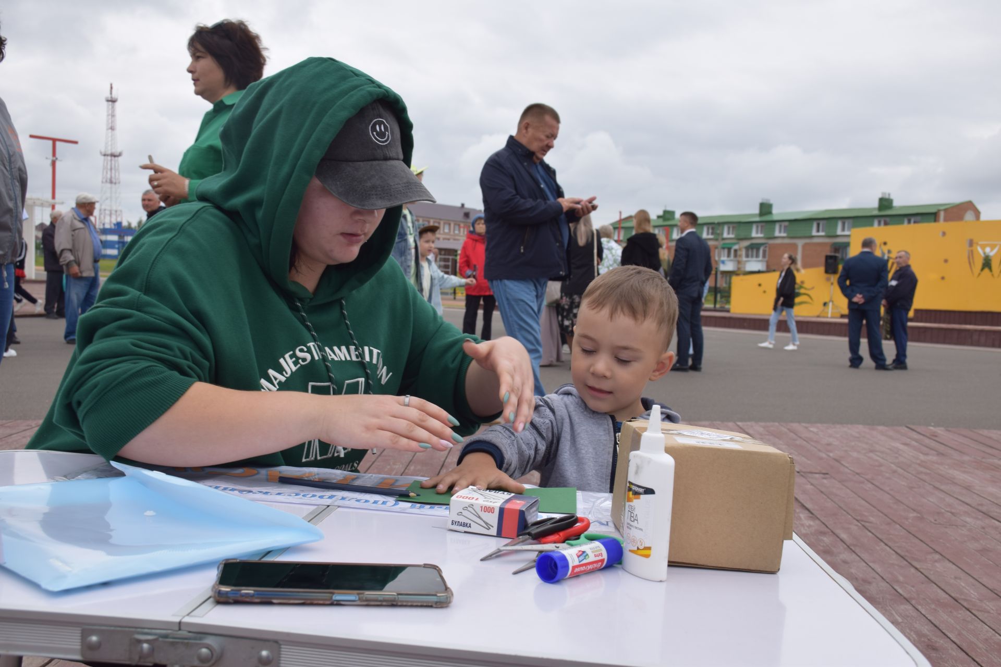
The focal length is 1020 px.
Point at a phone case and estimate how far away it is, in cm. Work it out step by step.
Position in the image: (334, 594)
Endpoints: (212, 590), (450, 594)
Span in pixels = √((450 − 212)² + (594 − 590)²) = 238 px
Physical span ≈ 16.0 cm
Depth = focal length × physical span / span in pixels = 1020 × 16.0 / 238 = 68.6 cm
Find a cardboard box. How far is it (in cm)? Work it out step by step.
Position in the image: (720, 497)
Endpoints: (622, 433), (790, 539)
Span in pixels = √((790 − 622)² + (539 − 433)²) = 199 px
Physical span ≈ 16.1 cm
Depth = focal length × physical span / span in pixels = 1020 × 16.1 / 199 = 82.5 cm
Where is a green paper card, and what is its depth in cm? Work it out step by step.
Position in the image: (545, 497)
Endpoints: (400, 499), (575, 501)
Span in pixels = √((575 − 400)² + (501 − 499)²) = 175 px
Physical span ≈ 17.2 cm
Depth = focal length × physical span / span in pixels = 1020 × 17.2 / 175 = 100.3 cm
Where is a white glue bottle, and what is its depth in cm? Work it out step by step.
Position in the image: (649, 505)
Endpoints: (645, 577), (655, 405)
Span in pixels = √((655 − 645)² + (577 − 405)²) = 172 px
Physical span ≈ 13.4 cm
Depth = focal length × physical span / span in pixels = 1020 × 13.4 / 172 = 79.5 cm
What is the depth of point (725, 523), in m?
0.827
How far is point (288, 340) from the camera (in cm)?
113.1
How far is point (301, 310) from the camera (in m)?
1.172
